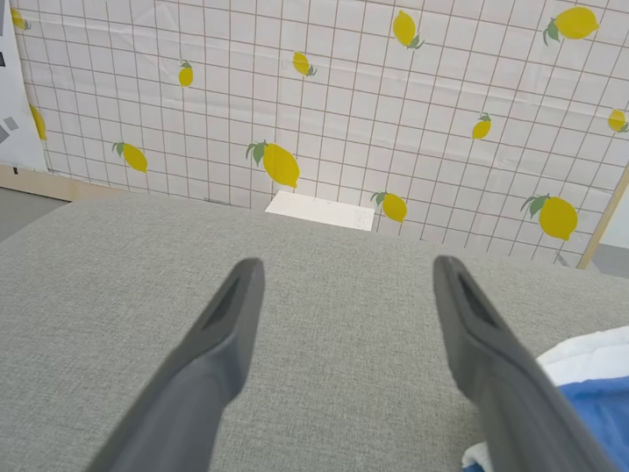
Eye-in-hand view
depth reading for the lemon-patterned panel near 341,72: 809 mm
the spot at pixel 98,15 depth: 836 mm
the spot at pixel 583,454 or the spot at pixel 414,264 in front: the spot at pixel 583,454
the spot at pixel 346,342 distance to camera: 279 mm
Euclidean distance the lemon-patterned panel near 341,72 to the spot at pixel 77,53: 544 mm
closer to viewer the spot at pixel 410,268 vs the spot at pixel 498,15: the spot at pixel 410,268
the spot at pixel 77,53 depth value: 886 mm
